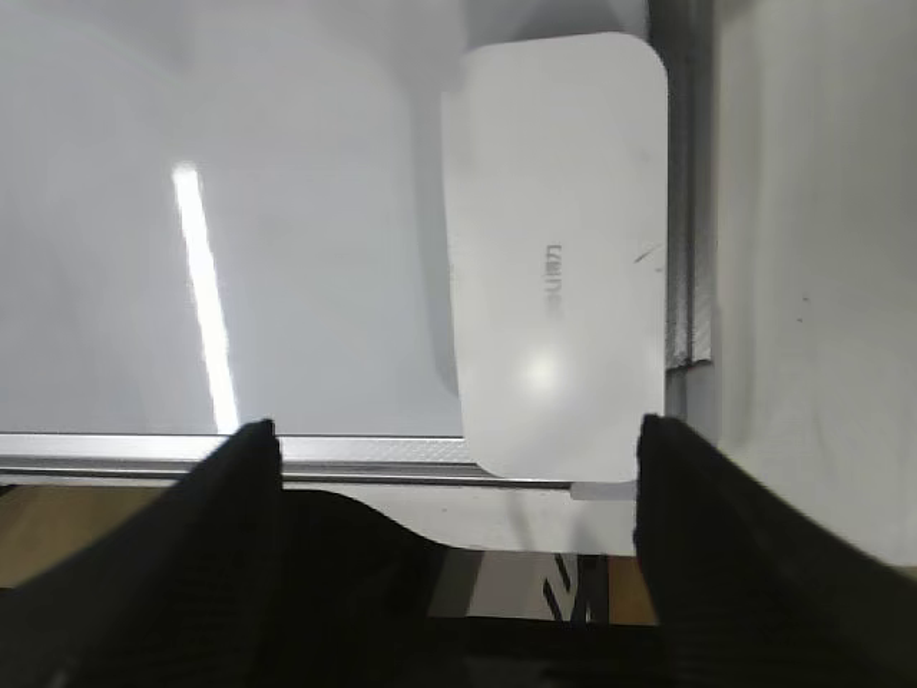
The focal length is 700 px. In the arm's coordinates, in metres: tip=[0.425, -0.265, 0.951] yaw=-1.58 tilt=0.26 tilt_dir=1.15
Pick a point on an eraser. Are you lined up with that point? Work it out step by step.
Eraser: at (559, 258)
Where the gripper would land: (522, 311)
Offset right in the image ~ 0.010 m
Offset up in the image ~ 0.016 m
Image right, in the arm's axes = (cos(yaw), sin(yaw)) = (cos(-1.58), sin(-1.58)) = (-0.009, -1.000)
Image up, in the arm's axes = (-sin(yaw), cos(yaw)) = (1.000, -0.009)
Move = offset right * image right + offset up * image up = 0.010 * (-0.009, -1.000) + 0.016 * (1.000, -0.009) = (0.016, -0.010) m
Target = tip + move = (0.425, -0.265) + (0.016, -0.010) = (0.441, -0.275) m
Length of the move = sqrt(0.016**2 + (-0.010)**2) = 0.019 m
Lined up (within 0.02 m)? 0.019 < 0.02, so yes
